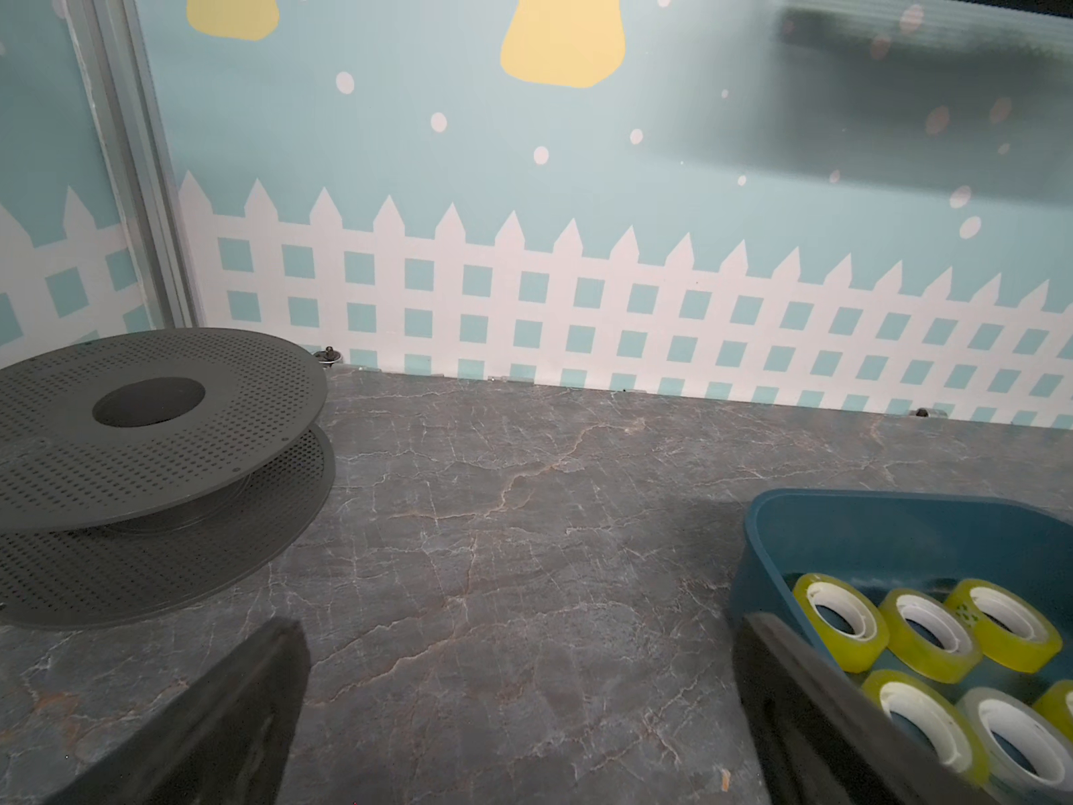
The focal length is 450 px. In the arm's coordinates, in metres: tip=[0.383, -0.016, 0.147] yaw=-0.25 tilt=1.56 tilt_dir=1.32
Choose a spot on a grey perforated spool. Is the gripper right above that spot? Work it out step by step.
Grey perforated spool: pixel (125, 571)
Spot straight below the gripper: below the image
Gap right in the image: about -0.204 m
Gap up in the image: about 0.117 m
Image right, in the arm's axes = (cos(yaw), sin(yaw)) = (cos(-0.25), sin(-0.25)) = (0.969, -0.247)
Image up, in the arm's axes = (-sin(yaw), cos(yaw)) = (0.247, 0.969)
Move = gap right * image right + gap up * image up = -0.204 * (0.969, -0.247) + 0.117 * (0.247, 0.969) = (-0.169, 0.164) m
New position = tip + move = (0.383, -0.016) + (-0.169, 0.164) = (0.214, 0.148) m
Distance to move = sqrt((-0.169)^2 + 0.164^2) = 0.235 m
Lined up (within 0.02 m)? 0.235 >= 0.02, so no
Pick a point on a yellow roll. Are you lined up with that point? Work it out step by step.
Yellow roll: pixel (1019, 647)
Spot straight below the gripper: below the image
Gap right in the image: about 0.316 m
Gap up in the image: about 0.109 m
Image right, in the arm's axes = (cos(yaw), sin(yaw)) = (cos(-0.25), sin(-0.25)) = (0.969, -0.247)
Image up, in the arm's axes = (-sin(yaw), cos(yaw)) = (0.247, 0.969)
Move = gap right * image right + gap up * image up = 0.316 * (0.969, -0.247) + 0.109 * (0.247, 0.969) = (0.333, 0.028) m
New position = tip + move = (0.383, -0.016) + (0.333, 0.028) = (0.716, 0.012) m
Distance to move = sqrt(0.333^2 + 0.028^2) = 0.334 m
Lined up (within 0.02 m)? 0.334 >= 0.02, so no
